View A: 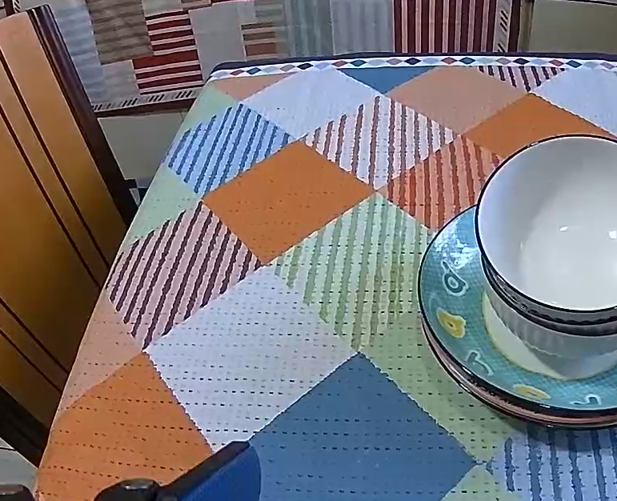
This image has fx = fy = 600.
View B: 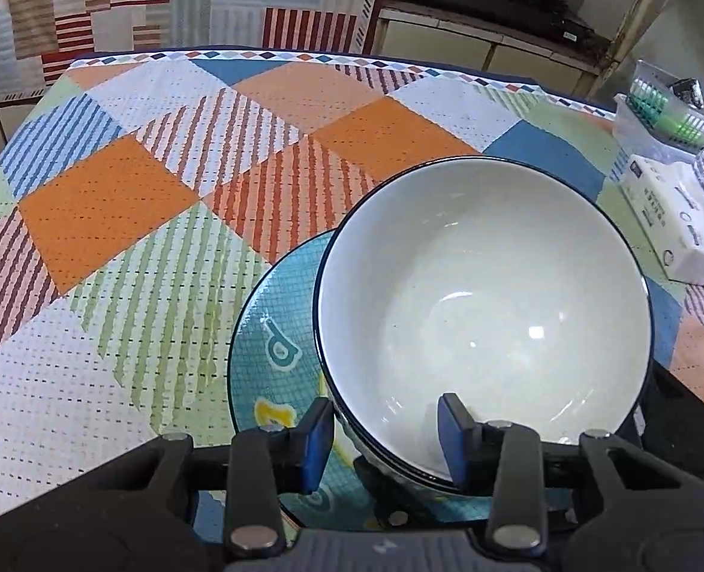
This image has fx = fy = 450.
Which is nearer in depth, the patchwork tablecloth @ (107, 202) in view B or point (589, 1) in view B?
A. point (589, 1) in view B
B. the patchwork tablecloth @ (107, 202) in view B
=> B
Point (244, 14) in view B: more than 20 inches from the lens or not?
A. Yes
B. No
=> A
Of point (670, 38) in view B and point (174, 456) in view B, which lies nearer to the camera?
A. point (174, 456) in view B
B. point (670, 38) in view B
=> A
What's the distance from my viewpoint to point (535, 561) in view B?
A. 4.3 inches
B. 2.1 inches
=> B
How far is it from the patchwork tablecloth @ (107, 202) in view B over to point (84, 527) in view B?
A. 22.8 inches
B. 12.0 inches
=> B
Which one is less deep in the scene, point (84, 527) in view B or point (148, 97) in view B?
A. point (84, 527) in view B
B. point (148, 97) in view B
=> A
